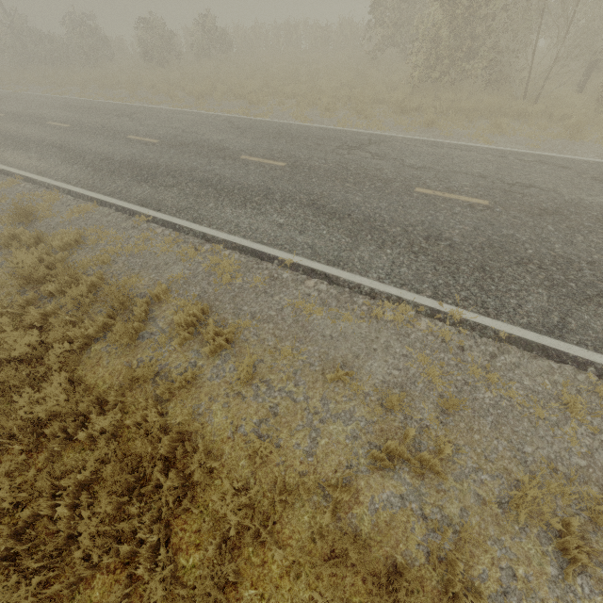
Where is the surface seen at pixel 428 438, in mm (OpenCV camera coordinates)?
(1775, 1920, 4223)

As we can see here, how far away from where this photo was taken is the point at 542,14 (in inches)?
380

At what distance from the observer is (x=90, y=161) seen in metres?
11.1

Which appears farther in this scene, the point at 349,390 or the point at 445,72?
the point at 445,72

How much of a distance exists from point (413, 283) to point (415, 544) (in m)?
4.09

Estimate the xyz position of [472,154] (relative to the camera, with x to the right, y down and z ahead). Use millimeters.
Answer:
(5193, -4449, 9156)

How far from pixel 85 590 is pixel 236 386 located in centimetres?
288

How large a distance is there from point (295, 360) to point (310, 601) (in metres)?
2.96

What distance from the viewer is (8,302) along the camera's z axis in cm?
690

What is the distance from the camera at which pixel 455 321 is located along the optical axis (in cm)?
534

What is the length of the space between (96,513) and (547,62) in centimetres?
2374

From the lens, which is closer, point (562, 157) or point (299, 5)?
point (562, 157)

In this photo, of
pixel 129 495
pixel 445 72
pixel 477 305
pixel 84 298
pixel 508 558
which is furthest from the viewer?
pixel 445 72

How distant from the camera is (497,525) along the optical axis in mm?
3549

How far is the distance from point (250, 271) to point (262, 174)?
13.3 ft

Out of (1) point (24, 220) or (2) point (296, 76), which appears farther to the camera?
(2) point (296, 76)

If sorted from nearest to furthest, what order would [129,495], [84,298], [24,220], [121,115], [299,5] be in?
[129,495]
[84,298]
[24,220]
[121,115]
[299,5]

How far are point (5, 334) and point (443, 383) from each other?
299 inches

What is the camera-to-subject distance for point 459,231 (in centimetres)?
673

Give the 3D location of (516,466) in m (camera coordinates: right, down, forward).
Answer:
(2.80, 2.15, 3.92)

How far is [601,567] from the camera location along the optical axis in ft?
10.6

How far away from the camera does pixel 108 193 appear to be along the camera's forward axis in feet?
31.0

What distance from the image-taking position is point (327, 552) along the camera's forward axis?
11.9ft
